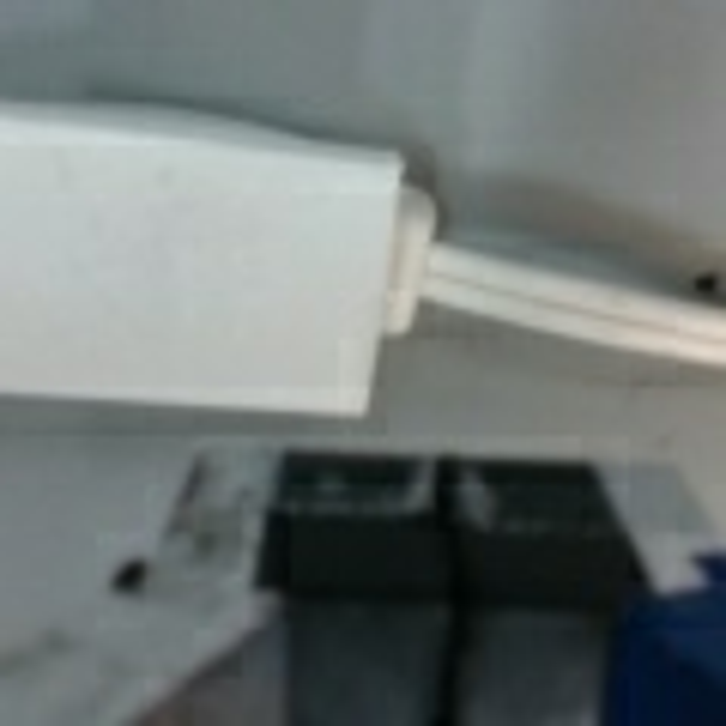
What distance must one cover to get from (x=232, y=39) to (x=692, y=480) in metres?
0.09

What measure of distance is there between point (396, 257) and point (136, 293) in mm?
29

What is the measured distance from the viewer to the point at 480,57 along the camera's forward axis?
0.351 ft

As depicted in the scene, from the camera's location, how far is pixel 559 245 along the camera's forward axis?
115 millimetres

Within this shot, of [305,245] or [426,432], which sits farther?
[426,432]

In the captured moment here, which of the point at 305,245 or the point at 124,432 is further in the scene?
the point at 124,432

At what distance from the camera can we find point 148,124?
94mm

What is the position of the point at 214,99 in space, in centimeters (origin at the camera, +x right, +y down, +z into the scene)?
(-2.1, -3.5, 11.0)

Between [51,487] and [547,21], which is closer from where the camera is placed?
[547,21]

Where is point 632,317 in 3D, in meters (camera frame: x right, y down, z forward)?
(0.029, -0.009, 0.111)

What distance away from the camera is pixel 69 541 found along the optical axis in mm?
146

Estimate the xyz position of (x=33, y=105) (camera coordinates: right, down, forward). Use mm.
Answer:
(-35, -28, 92)

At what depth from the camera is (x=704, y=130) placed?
10.9cm

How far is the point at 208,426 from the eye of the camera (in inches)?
5.30

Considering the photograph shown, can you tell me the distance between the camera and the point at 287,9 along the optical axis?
0.347 ft

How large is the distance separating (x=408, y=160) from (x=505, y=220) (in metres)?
0.01

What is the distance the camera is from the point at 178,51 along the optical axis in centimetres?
10.8

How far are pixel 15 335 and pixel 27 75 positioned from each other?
34 mm

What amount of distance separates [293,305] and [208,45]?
3.5 centimetres

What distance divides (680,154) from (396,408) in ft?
0.17

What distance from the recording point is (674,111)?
0.11 metres
